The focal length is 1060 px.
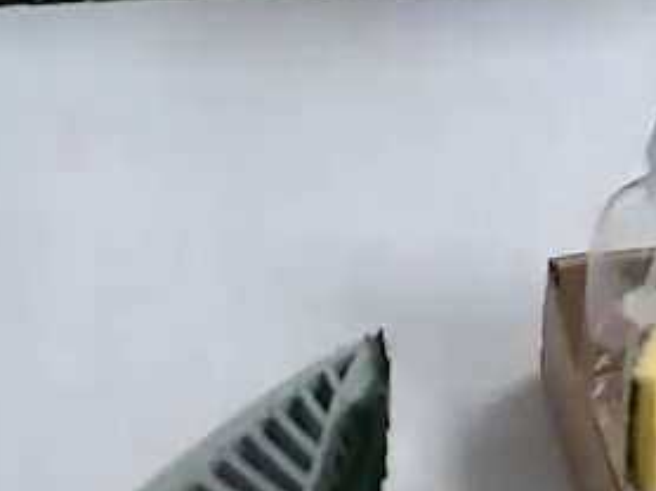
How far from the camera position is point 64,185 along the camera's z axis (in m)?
0.412

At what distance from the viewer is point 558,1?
0.473 m

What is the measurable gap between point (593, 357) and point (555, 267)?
30 mm

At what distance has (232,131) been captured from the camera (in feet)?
1.399

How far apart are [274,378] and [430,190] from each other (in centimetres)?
9.7

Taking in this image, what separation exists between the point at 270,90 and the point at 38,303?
0.128 meters

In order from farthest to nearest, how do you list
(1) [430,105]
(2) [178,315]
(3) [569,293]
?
(1) [430,105] → (2) [178,315] → (3) [569,293]

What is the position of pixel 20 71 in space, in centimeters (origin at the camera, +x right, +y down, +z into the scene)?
(-12.8, -7.3, 46.3)

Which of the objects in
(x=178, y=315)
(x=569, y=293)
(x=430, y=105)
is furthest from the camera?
(x=430, y=105)

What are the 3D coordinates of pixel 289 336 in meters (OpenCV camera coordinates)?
(-0.012, 0.029, 0.353)

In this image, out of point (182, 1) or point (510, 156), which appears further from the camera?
point (182, 1)

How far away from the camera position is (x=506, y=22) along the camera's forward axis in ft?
1.524

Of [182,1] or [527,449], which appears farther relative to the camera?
[182,1]

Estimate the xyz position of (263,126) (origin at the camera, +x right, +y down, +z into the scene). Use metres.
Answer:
(-0.026, -0.047, 0.427)

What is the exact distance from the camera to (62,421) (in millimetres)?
340

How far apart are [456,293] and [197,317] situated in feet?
0.281

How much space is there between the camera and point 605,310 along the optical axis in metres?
0.267

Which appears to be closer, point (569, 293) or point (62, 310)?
point (569, 293)

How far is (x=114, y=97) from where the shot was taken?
1.462 feet

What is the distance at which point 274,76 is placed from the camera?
17.65 inches

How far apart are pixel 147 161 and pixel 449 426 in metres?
0.165

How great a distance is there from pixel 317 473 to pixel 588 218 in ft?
0.955

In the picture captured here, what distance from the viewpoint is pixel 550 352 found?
31.3 centimetres
